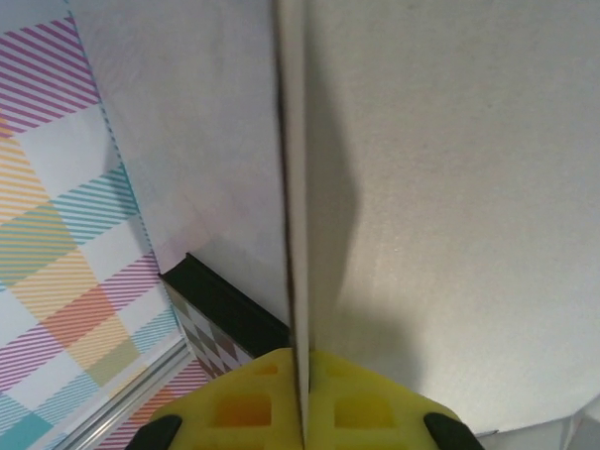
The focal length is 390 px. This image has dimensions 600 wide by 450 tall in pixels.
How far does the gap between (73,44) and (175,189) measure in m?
0.165

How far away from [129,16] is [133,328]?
0.569m

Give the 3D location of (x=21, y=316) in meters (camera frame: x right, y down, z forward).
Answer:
(-0.356, 0.117, 0.489)

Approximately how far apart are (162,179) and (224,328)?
0.522 feet

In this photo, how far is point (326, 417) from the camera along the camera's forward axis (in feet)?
0.217

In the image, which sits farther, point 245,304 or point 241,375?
point 245,304

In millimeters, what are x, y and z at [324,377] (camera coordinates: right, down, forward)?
(5, 30, 77)

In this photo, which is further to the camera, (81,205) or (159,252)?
(159,252)

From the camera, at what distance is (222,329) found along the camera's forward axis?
381 mm

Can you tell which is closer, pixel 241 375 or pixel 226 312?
pixel 241 375

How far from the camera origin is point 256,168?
0.261m

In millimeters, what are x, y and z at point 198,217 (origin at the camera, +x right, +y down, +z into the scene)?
(-97, -7, 374)

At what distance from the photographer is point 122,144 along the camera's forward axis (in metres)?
0.405

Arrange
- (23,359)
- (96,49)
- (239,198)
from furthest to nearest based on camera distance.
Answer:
(23,359) > (96,49) > (239,198)

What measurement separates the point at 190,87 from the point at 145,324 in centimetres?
57.0

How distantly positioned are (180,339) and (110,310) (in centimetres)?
25.6

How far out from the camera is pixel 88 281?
0.546 m

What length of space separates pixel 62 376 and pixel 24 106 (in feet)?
1.484

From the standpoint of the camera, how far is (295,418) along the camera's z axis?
64 mm

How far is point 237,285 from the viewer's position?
0.407 metres

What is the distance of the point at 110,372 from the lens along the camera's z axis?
2.327 feet

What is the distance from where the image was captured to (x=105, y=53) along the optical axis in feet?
1.034

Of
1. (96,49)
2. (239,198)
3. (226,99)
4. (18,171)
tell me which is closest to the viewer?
(226,99)
